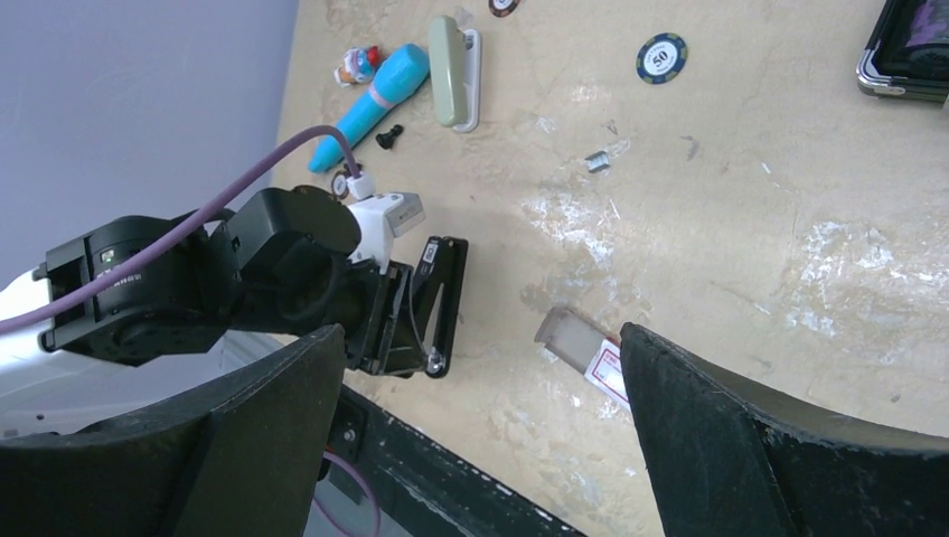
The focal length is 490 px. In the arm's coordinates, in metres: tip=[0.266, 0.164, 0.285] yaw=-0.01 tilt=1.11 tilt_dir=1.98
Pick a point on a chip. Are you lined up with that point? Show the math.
Chip: pixel (664, 53)
Spot straight below the gripper: (710, 352)
Gap right in the image: about -0.014 m
Gap up in the image: about 0.236 m
Image right, in the arm's axes = (cos(yaw), sin(yaw)) = (cos(-0.01), sin(-0.01)) = (1.000, -0.010)
Image up, in the arm's axes = (-sin(yaw), cos(yaw)) = (0.010, 1.000)
Move = gap right * image right + gap up * image up = -0.014 * (1.000, -0.010) + 0.236 * (0.010, 1.000) = (-0.012, 0.236) m
Target = tip + move = (0.266, 0.164) + (-0.012, 0.236) = (0.254, 0.400) m
Length of the move = sqrt((-0.012)^2 + 0.236^2) = 0.236 m
Lined up (within 0.02 m)? 0.236 >= 0.02, so no
